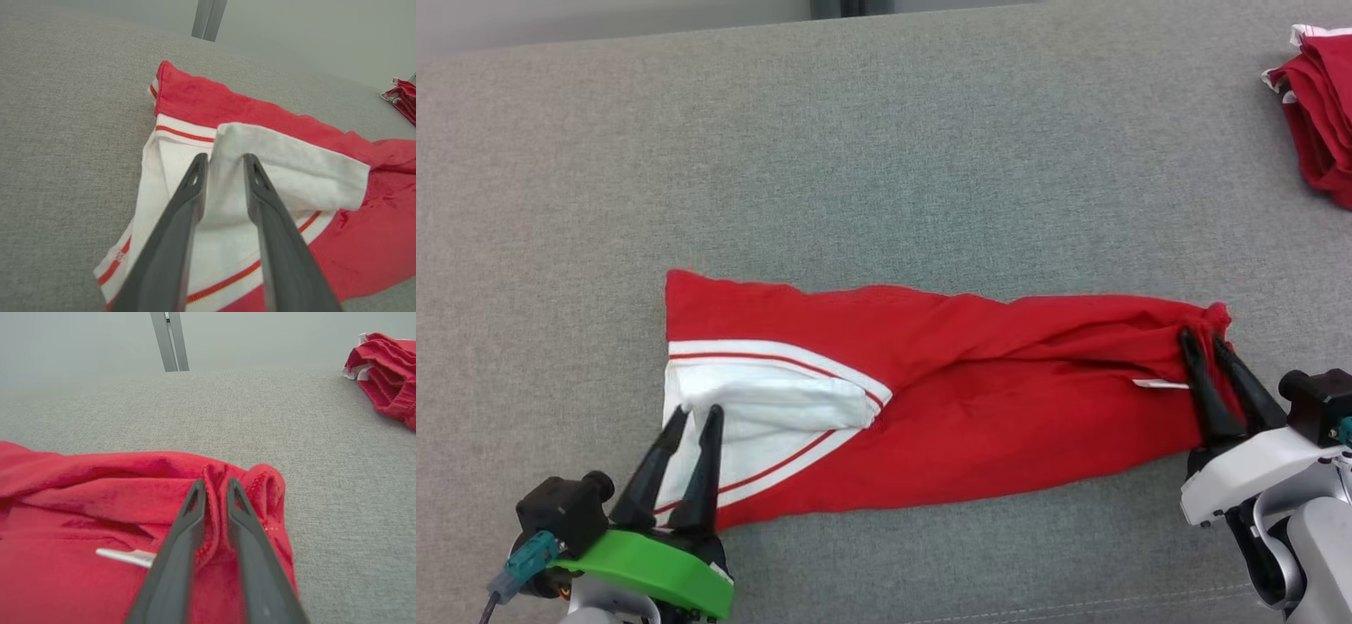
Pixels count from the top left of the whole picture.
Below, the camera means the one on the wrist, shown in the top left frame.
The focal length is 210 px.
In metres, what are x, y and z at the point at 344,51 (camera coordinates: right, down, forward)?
(0.518, -0.398, 0.750)

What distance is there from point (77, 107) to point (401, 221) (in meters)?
0.294

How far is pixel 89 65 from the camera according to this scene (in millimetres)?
210

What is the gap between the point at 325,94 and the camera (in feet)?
1.104

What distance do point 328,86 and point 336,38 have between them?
0.497 meters

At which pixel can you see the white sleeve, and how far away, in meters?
(288, 172), 0.132 meters

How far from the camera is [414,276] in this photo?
174 mm

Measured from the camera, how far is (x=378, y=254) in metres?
0.149

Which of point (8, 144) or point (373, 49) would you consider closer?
point (8, 144)

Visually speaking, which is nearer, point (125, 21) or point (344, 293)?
point (344, 293)

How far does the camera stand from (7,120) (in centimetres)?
14.9

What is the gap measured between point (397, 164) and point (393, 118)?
0.244 meters

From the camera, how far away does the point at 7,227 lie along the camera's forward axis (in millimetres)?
114

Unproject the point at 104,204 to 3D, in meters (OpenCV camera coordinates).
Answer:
(-0.064, 0.030, 0.135)

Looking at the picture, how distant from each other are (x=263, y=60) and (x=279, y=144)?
0.297m

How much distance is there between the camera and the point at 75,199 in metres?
0.131

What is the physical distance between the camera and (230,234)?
0.444ft

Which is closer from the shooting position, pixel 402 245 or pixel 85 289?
pixel 85 289
